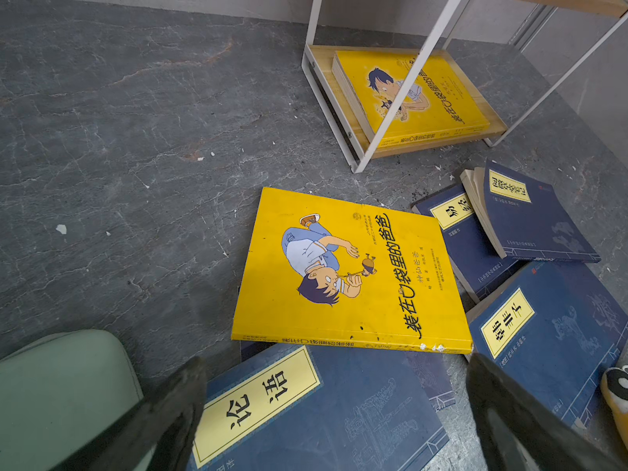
**I'd like to know which is nearer the camera: pixel <417, 87> or pixel <55, 261>.
[1] pixel <55, 261>
[2] pixel <417, 87>**
1

**Compared with pixel <429, 337>, is pixel <293, 227> closer to the camera?
[1] No
[2] Yes**
1

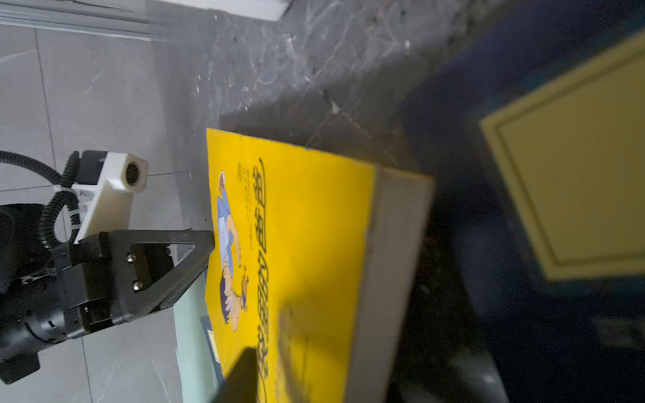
**I'd like to know which is nearer the camera: pixel <260, 34> or pixel <268, 395>.
[1] pixel <268, 395>
[2] pixel <260, 34>**
1

**Compared with pixel <431, 35>, is pixel <322, 105> closer to the camera?
[1] No
[2] Yes**
1

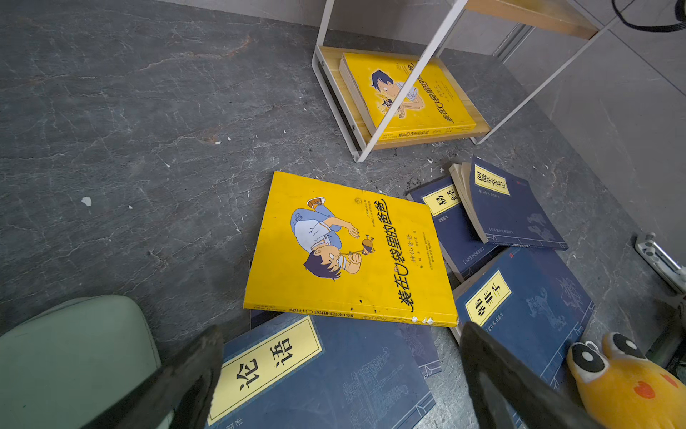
**I'd like to know which is nearer the camera: pixel <77, 46> or pixel <603, 150>.
[1] pixel <77, 46>
[2] pixel <603, 150>**
1

**Compared with pixel <129, 61>, is pixel <369, 252> closer to the camera?
[1] Yes
[2] No**
1

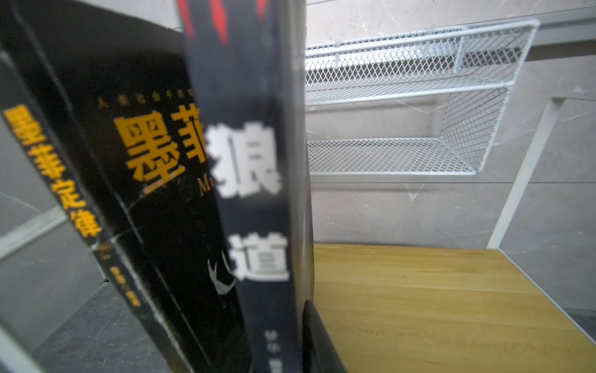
**I'd like to know which is nearer the camera: pixel <307, 321> or pixel <487, 43>.
[1] pixel <307, 321>
[2] pixel <487, 43>**
1

**Compared with pixel <344, 352>, is pixel <513, 191> closer to the camera?
[1] Yes
[2] No**
2

